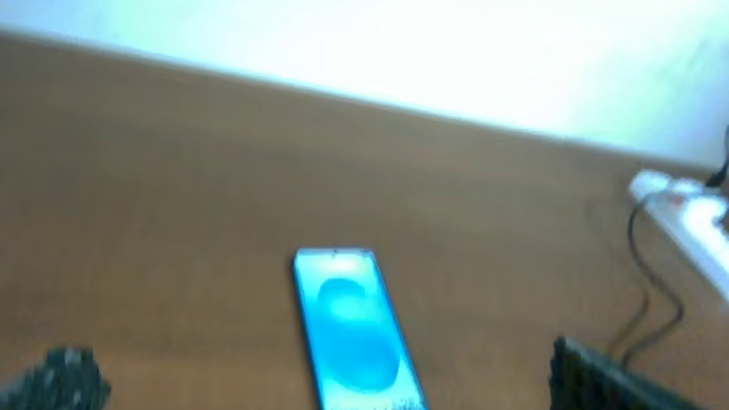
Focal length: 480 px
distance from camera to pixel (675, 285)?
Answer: The picture puts pixel (675, 285) at a depth of 55.7cm.
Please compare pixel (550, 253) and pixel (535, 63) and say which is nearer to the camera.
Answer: Of pixel (535, 63) and pixel (550, 253), the one nearer the lens is pixel (550, 253).
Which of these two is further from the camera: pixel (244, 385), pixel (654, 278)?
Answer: When pixel (244, 385) and pixel (654, 278) are compared by camera distance, the farther is pixel (654, 278).
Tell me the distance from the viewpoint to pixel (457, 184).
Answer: Relative to the camera, pixel (457, 184) sits at a depth of 58.5cm.
